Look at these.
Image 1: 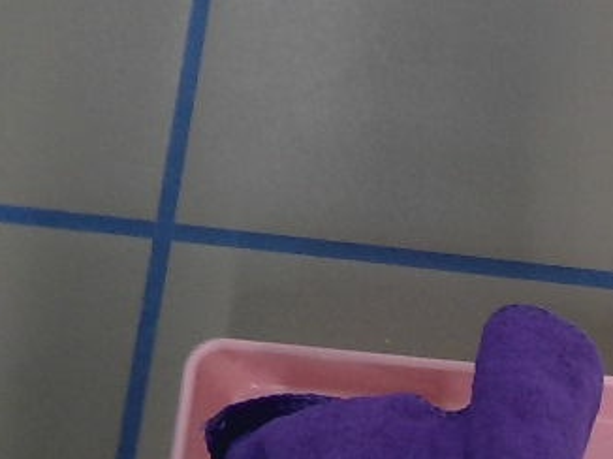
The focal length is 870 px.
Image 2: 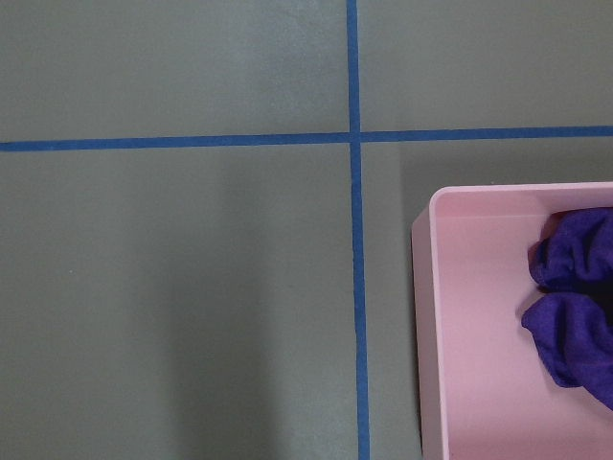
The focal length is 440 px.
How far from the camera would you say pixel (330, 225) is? 41.4 centimetres.
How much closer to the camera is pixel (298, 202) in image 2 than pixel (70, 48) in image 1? 9.5 centimetres.
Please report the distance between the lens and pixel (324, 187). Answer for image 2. 41.7 centimetres.
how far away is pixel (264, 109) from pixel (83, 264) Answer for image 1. 13.0 centimetres.
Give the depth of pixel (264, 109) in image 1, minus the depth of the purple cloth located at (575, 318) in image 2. 13.7 centimetres.
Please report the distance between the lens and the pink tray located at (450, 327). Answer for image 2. 39.9 centimetres.
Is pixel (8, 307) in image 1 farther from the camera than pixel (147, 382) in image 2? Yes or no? Yes.
